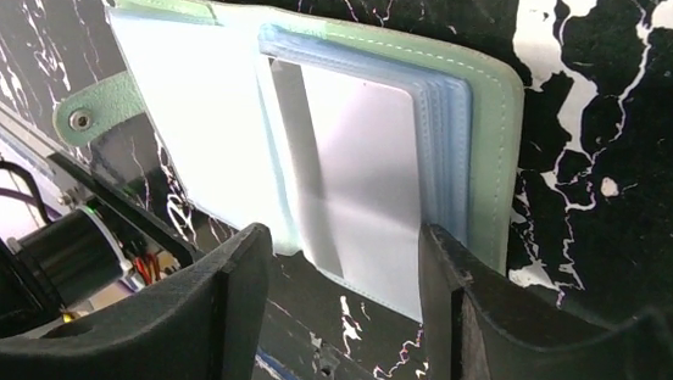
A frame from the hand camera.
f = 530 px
Has the surface at column 256, row 217 got more than 4 inches of space between it and the camera?
Answer: yes
How far is the surface at column 95, row 56 beyond the surface at column 449, row 345 as seen from the camera in inches? Number only.
Answer: 7.5
I need to know which is nearer the camera, the surface at column 98, row 224 or the surface at column 450, row 191.
Answer: surface at column 450, row 191
How far does the surface at column 426, row 124 lie from the point of view of this shot in inches? Number only.
Answer: 5.1
Taking 10 inches as the threshold, is the surface at column 171, row 89 beyond it from the camera?
Answer: no
